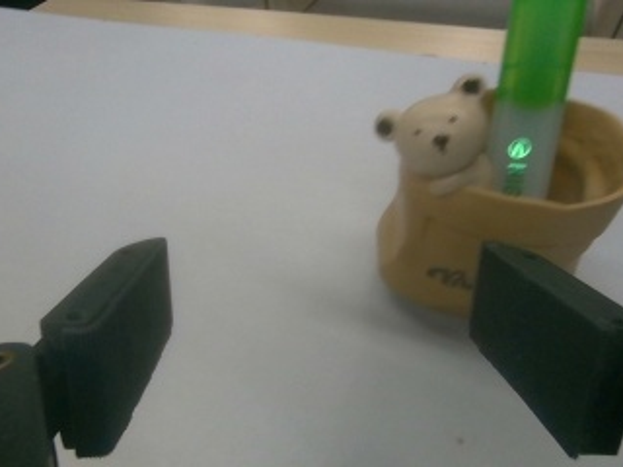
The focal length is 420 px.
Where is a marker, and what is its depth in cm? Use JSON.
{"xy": [548, 20], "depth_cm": 14.4}
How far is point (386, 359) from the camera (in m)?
0.189
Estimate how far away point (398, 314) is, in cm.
20.2
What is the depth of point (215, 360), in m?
0.198
